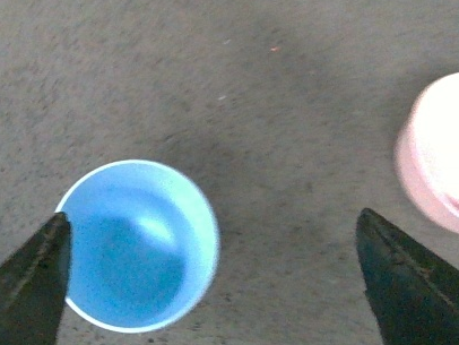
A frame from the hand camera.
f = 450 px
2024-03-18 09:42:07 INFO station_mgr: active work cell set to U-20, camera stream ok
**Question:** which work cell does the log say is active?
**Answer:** Work cell U-20

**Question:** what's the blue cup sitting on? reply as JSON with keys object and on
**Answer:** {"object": "blue cup", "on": "dark grey speckled surface"}

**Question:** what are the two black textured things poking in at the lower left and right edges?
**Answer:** They're the gripper's fingers.

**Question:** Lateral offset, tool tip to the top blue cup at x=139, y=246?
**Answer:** Maybe 1.3 inches to the left.

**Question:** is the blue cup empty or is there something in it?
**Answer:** The blue cup looks empty.

